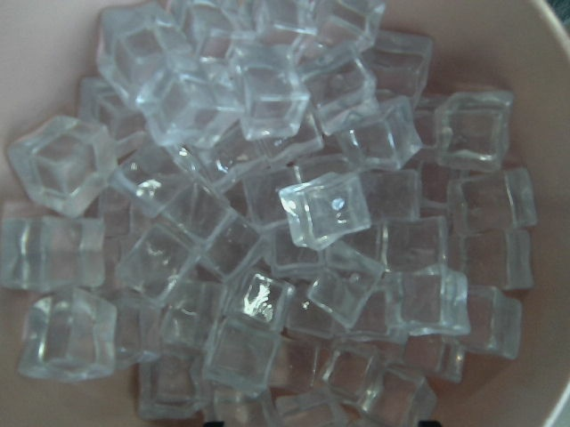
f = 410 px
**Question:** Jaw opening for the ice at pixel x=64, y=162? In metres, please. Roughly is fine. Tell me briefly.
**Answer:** Measured across, the ice at pixel x=64, y=162 comes to 0.03 metres.

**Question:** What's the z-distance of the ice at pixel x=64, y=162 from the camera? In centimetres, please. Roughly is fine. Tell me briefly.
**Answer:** Relative to the camera, the ice at pixel x=64, y=162 sits at a depth of 13 centimetres.

